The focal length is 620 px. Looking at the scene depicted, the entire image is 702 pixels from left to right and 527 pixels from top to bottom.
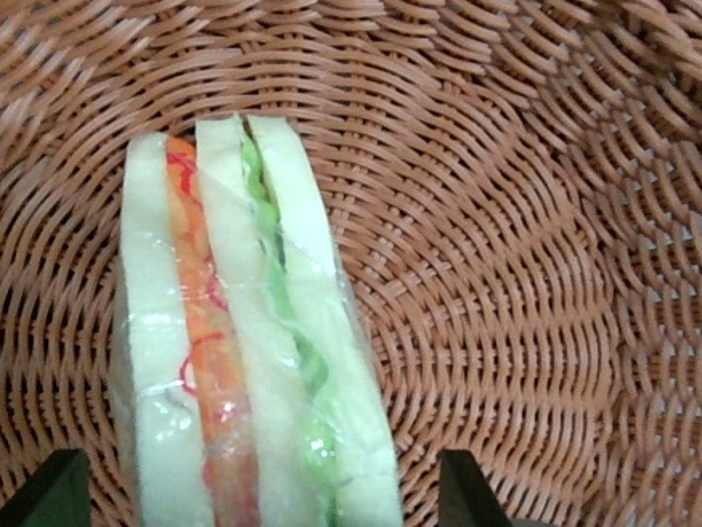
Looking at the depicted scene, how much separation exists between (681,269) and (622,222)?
0.87 inches

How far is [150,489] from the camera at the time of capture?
0.115m

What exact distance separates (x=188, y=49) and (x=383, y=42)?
0.061 metres

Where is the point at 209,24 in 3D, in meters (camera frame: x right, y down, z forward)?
(-0.044, -0.074, 0.191)

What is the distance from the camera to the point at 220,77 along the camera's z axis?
0.194m

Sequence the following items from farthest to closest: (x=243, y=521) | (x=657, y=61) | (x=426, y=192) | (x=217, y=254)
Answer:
1. (x=426, y=192)
2. (x=657, y=61)
3. (x=217, y=254)
4. (x=243, y=521)

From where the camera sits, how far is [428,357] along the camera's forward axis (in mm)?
202

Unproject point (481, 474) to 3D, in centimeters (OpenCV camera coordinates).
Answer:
(2.9, 4.7, 13.8)

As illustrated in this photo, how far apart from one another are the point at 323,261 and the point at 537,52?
0.097 meters

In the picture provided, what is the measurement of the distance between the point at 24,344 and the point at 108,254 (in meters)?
0.038

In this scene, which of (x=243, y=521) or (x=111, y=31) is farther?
(x=111, y=31)

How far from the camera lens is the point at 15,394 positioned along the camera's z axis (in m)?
0.187

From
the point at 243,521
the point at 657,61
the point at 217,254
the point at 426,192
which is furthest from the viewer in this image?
the point at 426,192

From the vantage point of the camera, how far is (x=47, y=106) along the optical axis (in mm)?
185

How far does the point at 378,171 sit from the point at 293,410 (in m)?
0.099

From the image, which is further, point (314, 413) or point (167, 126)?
point (167, 126)

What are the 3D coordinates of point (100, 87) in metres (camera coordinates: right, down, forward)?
(-0.078, -0.055, 0.190)

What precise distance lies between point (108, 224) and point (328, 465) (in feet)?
0.371

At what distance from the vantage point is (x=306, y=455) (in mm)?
121

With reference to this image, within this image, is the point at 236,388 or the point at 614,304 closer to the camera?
the point at 236,388

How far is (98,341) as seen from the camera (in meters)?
0.190

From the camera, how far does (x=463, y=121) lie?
0.661 feet

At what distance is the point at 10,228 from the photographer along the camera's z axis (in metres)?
0.189
